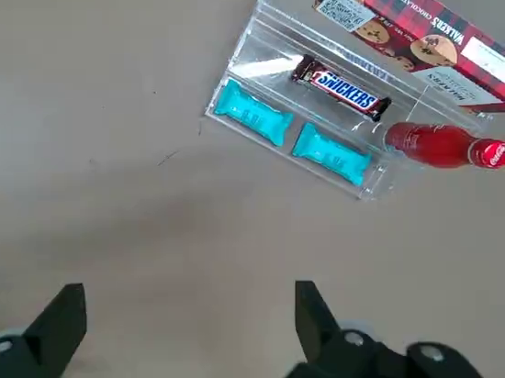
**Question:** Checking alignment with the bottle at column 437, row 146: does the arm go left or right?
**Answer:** Right.

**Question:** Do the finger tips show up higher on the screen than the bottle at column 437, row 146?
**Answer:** No.

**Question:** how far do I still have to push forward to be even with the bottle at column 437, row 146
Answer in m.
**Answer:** 0.252 m.

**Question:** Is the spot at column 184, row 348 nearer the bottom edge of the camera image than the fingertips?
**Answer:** Yes.

